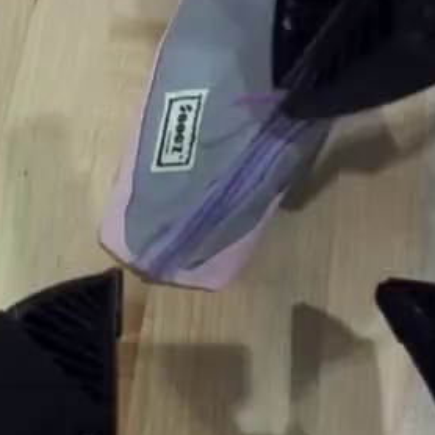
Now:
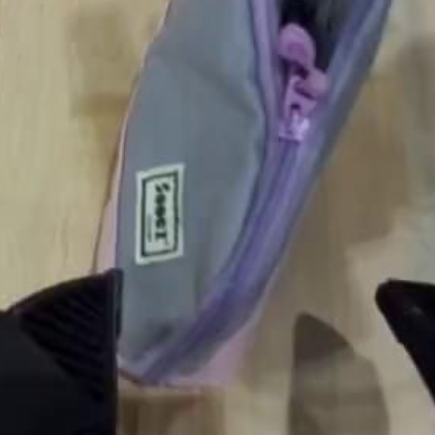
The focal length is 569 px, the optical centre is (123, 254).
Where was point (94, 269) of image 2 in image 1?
[118, 179]
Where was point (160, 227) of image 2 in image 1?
[177, 142]
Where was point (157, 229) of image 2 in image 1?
[174, 143]
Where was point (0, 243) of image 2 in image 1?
[37, 148]
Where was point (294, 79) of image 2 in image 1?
moved
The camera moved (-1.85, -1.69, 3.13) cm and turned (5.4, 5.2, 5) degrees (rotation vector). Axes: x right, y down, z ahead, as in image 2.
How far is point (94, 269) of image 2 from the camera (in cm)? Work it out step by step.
Same point in image 1: (118, 179)
Lens distortion: small
Without the rotation = (118, 179) rotated by (-5.4, -5.2, -5) degrees = (62, 236)
Disparity in y = 236 - 269 = -33 px
Pixels from centre = 236 - 254 = -18 px
Depth = (focal length * move down - pixels from centre * move ahead) / disparity = (569 * (-1.69) - (-18) * 3.13) / (-33) = (-961.61 - (-56.34)) / (-33) = -905.27 / (-33) = 27.4 cm
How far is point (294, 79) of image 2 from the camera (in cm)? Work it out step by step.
Same point in image 1: it moved, so can't triangulate
Depth ~ 19.2 cm
